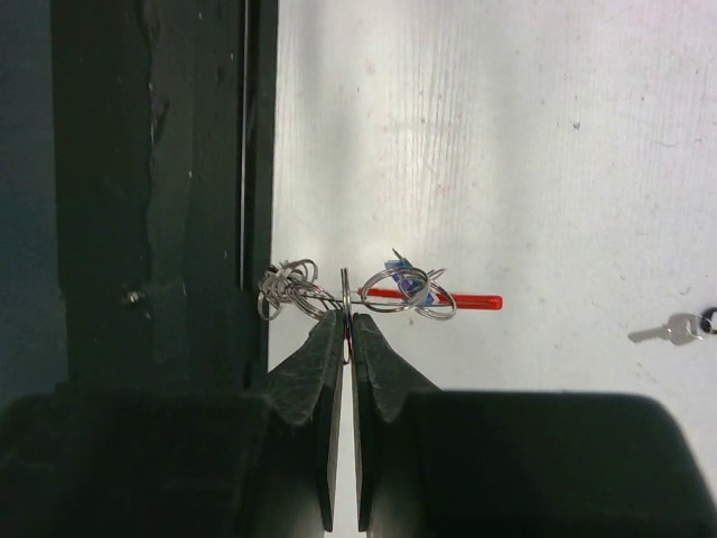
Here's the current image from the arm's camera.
How far apart are the point at (503,218) and the point at (713,218) in real space, point to point? Don't use digits.
one hundred sixty-two millimetres
What's the distance to the point at (363,118) from the camera position? Don't use digits.
three hundred nineteen millimetres
does the point at (410,356) exceed 100 millimetres in distance from the camera
(Y/N)
Y
Could you estimate how far the point at (503,218) is from the camera? Don't use digits.
three hundred twenty-nine millimetres
distance the point at (559,325) and the point at (363,118)
Don't use digits.
two hundred sixteen millimetres
please estimate depth for the point at (683,149)
Don't use digits.
three hundred twenty-six millimetres
Please report the distance between the lens and the point at (713,218). Don't use digits.
three hundred thirty-two millimetres
